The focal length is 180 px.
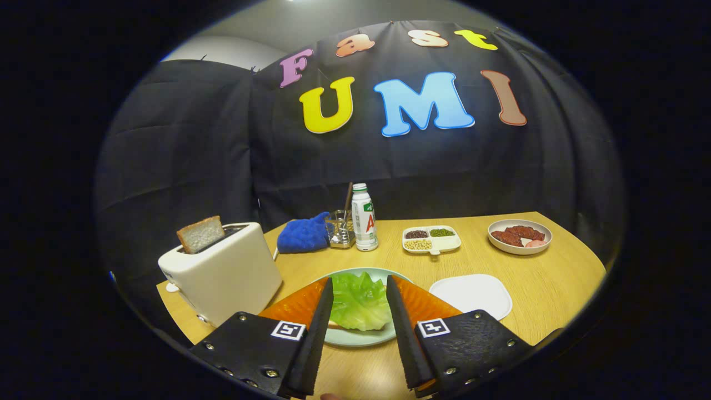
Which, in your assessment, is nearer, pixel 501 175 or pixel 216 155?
pixel 501 175

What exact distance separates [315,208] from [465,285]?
0.750 metres

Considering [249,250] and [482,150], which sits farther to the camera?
[482,150]

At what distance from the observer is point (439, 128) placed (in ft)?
1.814

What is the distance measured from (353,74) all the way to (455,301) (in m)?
0.984

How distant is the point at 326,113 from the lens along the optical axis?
72.6 cm

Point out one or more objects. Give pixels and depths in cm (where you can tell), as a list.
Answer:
- leafy greens [360, 300]
- cream toaster [222, 275]: 18.5 cm
- bowl [520, 236]
- bread [333, 324]
- white tray [470, 295]: 23.3 cm
- blue mitt [303, 234]: 52.4 cm

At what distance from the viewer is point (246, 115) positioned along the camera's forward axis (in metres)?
0.876

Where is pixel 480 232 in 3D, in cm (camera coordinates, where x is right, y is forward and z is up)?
(37.2, 47.5, -9.1)

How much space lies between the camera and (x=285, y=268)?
0.424 meters

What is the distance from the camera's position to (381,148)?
665 mm

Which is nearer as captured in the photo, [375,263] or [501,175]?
[375,263]

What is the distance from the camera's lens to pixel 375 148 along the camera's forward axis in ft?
2.220

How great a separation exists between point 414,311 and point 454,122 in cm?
67.8

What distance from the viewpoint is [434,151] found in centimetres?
58.8

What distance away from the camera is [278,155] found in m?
0.875

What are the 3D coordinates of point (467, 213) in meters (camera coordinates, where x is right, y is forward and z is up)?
(0.407, 0.612, -0.026)

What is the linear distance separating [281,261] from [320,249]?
127 millimetres
